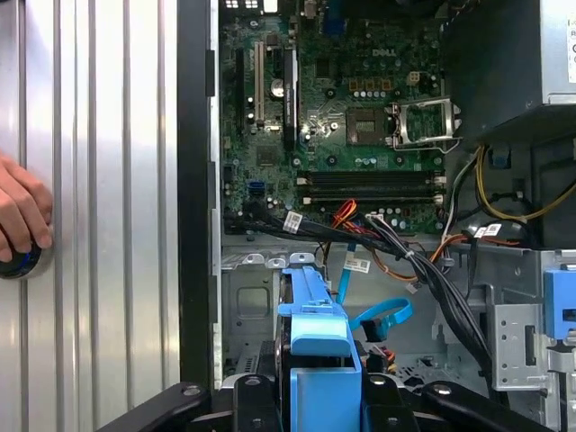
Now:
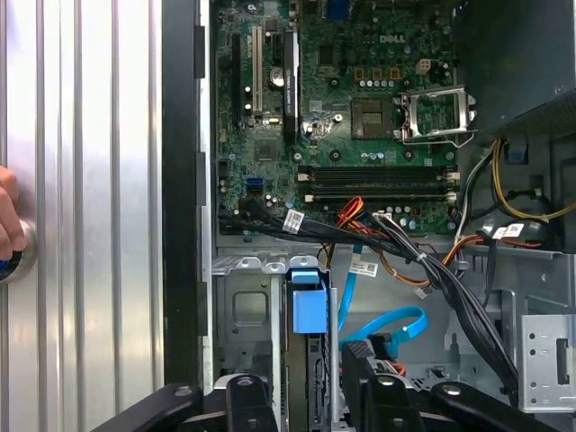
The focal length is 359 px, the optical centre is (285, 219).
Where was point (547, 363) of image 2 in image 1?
[517, 346]
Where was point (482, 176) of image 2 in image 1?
[468, 180]
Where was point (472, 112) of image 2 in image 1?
[457, 120]
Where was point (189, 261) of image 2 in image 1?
[201, 257]
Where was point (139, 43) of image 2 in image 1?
[149, 56]
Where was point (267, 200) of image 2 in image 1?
[269, 202]
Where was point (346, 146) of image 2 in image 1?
[342, 152]
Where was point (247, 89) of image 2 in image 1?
[250, 100]
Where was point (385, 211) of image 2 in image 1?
[377, 212]
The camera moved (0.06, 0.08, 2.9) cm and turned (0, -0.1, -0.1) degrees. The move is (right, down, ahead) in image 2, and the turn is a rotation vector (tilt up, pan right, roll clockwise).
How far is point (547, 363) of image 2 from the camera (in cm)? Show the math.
Same point in image 1: (517, 346)
Lens distortion: small
With the camera's turn undone = (517, 346) rotated by (0, 0.1, 0.1) degrees = (518, 347)
Disparity in x = 518 − 547 = -29 px
Pixels from centre = 518 − 285 = 233 px
Depth = (focal length × move right − pixels from centre × move ahead) ÷ disparity = (359 × 0.06 − 233 × 2.9) ÷ (-29) = (21.54 − 675.7) ÷ (-29) = -654.16 ÷ (-29) = 22.6 cm
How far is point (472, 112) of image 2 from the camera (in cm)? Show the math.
Same point in image 1: (457, 120)
Lens distortion: small
With the camera's turn undone = (457, 120) rotated by (0, 0.1, 0.1) degrees = (458, 120)
Disparity in x = 458 − 472 = -14 px
Pixels from centre = 458 − 285 = 173 px
Depth = (focal length × move right − pixels from centre × move ahead) ÷ disparity = (359 × 0.06 − 173 × 2.9) ÷ (-14) = (21.54 − 501.7) ÷ (-14) = -480.16 ÷ (-14) = 34.3 cm
